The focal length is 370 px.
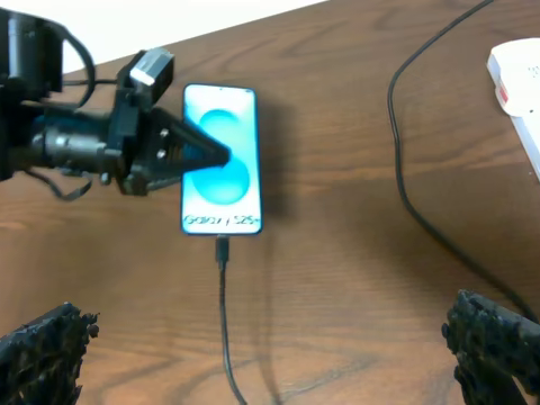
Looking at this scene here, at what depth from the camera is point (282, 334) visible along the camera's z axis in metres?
0.35

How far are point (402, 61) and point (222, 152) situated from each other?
0.953ft

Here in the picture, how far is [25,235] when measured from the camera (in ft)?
1.71

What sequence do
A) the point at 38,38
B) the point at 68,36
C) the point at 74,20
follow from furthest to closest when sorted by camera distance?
the point at 74,20, the point at 68,36, the point at 38,38

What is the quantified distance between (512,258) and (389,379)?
0.15m

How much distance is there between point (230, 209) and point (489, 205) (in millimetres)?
251

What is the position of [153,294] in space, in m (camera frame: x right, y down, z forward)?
(-0.134, 0.105, 0.415)

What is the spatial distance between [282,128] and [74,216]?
320mm

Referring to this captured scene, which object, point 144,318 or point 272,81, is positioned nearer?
point 144,318

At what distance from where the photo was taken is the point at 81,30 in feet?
2.02

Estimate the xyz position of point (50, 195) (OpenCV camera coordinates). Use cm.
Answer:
(-33.9, -1.1, 54.8)

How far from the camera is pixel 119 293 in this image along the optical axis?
428mm

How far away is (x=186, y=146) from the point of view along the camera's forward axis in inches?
13.14

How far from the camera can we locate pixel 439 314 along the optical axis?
32.7 centimetres

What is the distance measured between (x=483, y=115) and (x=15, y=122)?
0.46 m

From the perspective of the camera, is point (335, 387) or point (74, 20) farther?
point (74, 20)

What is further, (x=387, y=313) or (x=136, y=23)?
(x=136, y=23)

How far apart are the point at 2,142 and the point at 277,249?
26.7cm

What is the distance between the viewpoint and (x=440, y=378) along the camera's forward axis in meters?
0.30

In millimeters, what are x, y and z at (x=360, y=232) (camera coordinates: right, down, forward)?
(94, 31, 383)

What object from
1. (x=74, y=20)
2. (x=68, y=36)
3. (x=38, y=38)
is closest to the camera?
(x=38, y=38)

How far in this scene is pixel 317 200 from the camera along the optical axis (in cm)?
41.5

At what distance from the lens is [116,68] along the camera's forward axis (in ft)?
2.15
